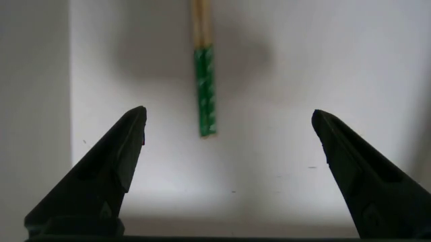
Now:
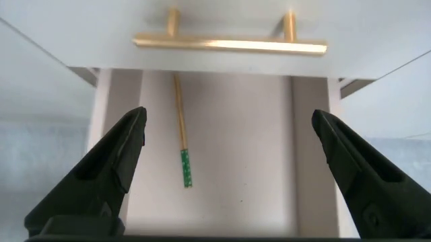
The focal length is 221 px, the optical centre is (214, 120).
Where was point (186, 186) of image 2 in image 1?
[204, 135]
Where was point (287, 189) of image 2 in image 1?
[400, 152]
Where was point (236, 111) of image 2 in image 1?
out of view
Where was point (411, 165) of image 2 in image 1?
out of view
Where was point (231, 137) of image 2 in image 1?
[322, 30]
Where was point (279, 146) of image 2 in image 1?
[418, 65]
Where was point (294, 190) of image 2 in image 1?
[413, 155]
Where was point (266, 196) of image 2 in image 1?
hidden
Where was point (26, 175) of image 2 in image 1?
out of view
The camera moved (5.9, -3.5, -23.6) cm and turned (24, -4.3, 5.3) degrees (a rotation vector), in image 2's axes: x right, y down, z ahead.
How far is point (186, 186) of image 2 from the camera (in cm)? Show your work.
Same point in image 1: (204, 135)
Lens distortion: small
Without the rotation = (204, 135) rotated by (-24, 4.3, -5.3) degrees = (227, 237)
Disparity in y = 237 - 186 = 51 px
Pixels from centre = 237 - 120 = 117 px
Depth = (focal length * move down - pixels from centre * move ahead) / disparity = (221 * (-3.5) - 117 * (-23.6)) / 51 = (-773.5 - (-2761.2)) / 51 = 1987.7 / 51 = 39.0 cm
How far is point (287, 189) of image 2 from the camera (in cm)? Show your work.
Same point in image 1: (400, 152)
Lens distortion: small
Without the rotation = (400, 152) rotated by (-24, 4.3, -5.3) degrees = (471, 242)
Disparity in x = 471 - 287 = 184 px
Pixels from centre = 471 - 214 = 257 px
Depth = (focal length * move right - pixels from centre * move ahead) / disparity = (221 * 5.9 - 257 * (-23.6)) / 184 = (1303.9 - (-6065.2)) / 184 = 7369.1 / 184 = 40.0 cm
